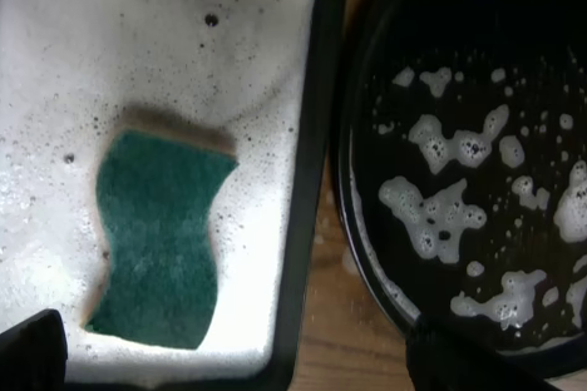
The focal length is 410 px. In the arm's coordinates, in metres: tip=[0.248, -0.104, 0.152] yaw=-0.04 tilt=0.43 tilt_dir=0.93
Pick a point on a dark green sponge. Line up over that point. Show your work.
Dark green sponge: pixel (161, 176)
Going straight down, the gripper lands at: (174, 225)
Error right in the picture ~ -0.007 m
Error up in the picture ~ 0.028 m
Picture right, in the arm's axes = (cos(yaw), sin(yaw)) = (cos(-0.04), sin(-0.04)) = (0.999, -0.040)
Picture up, in the arm's axes = (-sin(yaw), cos(yaw)) = (0.040, 0.999)
Move = error right * picture right + error up * picture up = -0.007 * (0.999, -0.040) + 0.028 * (0.040, 0.999) = (-0.006, 0.028) m
Target = tip + move = (0.248, -0.104) + (-0.006, 0.028) = (0.242, -0.076) m
Length of the move = sqrt((-0.006)**2 + 0.028**2) = 0.029 m
Lined up to begin with (within 0.02 m)? 0.029 >= 0.02, so no
